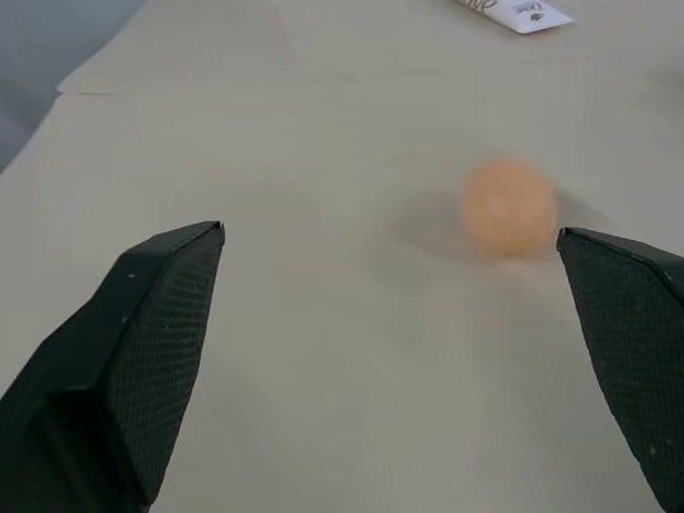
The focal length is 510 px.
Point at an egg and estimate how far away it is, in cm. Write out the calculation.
Location: (507, 208)
Endpoints: (462, 208), (557, 208)
Apparent size = 557 - 462 = 95 px
True size ≈ 4.0 cm
Depth = focal length × true size / apparent size = 510 × 4.0 / 95 = 21.5 cm
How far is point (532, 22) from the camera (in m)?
0.43
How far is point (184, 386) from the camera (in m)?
0.08
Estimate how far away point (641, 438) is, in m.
0.07
